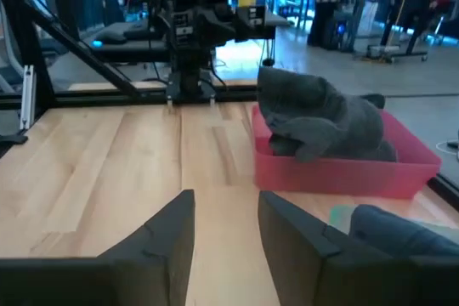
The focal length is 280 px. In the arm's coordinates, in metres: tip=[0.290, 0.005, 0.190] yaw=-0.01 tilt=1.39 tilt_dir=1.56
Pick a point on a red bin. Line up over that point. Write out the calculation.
Red bin: pixel (342, 173)
Spot straight below the gripper: below the picture
Error right in the picture: about 0.182 m
Error up in the picture: about 0.232 m
Picture right, in the arm's axes = (cos(yaw), sin(yaw)) = (cos(-0.01), sin(-0.01)) = (1.000, -0.010)
Picture up, in the arm's axes = (-sin(yaw), cos(yaw)) = (0.010, 1.000)
Move = error right * picture right + error up * picture up = 0.182 * (1.000, -0.010) + 0.232 * (0.010, 1.000) = (0.184, 0.230) m
Goal = tip + move = (0.290, 0.005) + (0.184, 0.230) = (0.474, 0.235) m
Distance to move = sqrt(0.184^2 + 0.230^2) = 0.295 m
Lined up to begin with (within 0.02 m)? 0.295 >= 0.02, so no
